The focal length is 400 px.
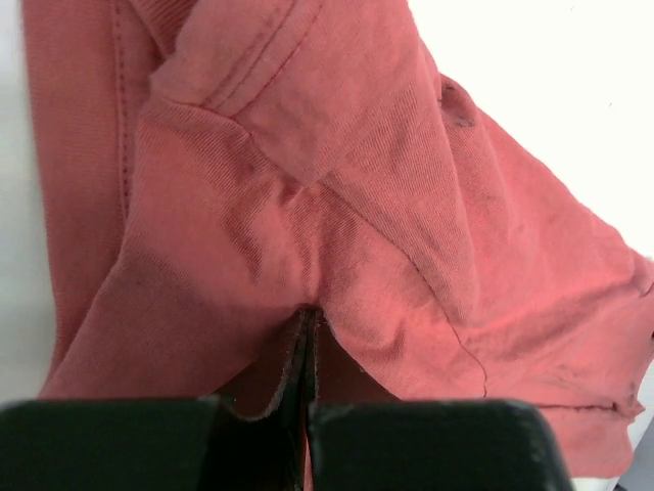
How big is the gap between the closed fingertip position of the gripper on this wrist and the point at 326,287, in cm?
1.4

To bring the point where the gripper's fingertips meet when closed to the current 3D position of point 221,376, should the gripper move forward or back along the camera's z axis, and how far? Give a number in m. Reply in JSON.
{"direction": "back", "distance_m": 0.025}

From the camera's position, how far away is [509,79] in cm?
17.2

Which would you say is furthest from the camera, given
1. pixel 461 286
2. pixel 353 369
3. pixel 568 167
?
pixel 568 167

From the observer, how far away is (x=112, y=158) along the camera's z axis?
0.10 m

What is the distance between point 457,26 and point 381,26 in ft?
0.16

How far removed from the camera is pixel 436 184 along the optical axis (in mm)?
139

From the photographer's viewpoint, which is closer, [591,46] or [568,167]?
[591,46]

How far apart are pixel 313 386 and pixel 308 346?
0.083 feet

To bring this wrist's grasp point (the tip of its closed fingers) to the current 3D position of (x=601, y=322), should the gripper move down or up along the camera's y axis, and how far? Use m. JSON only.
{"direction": "down", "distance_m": 0.028}

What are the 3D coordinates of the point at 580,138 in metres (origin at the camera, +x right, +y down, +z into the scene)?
(0.138, -0.061, 0.220)

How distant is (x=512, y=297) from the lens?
0.681ft

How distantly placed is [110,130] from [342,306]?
0.295 feet

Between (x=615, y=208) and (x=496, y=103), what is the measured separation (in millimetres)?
167

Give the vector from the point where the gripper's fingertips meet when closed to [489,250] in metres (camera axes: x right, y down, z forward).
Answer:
(0.080, -0.024, 0.035)

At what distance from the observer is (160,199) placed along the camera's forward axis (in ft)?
0.33

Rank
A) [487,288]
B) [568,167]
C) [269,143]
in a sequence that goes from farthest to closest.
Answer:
[568,167] → [487,288] → [269,143]

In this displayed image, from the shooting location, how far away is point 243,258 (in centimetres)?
11.8

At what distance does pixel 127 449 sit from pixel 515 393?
0.28 metres

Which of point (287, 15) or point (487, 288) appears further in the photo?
point (487, 288)

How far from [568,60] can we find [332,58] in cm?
14.5

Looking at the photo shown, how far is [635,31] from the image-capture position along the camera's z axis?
21.3 cm

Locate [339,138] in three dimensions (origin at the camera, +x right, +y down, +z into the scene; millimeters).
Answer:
(2, -33, 120)

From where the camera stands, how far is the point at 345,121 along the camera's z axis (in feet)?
0.39

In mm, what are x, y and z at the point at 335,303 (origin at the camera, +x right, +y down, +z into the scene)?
(1, 19, 143)

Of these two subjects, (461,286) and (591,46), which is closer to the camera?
(461,286)

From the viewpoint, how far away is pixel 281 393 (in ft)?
0.25
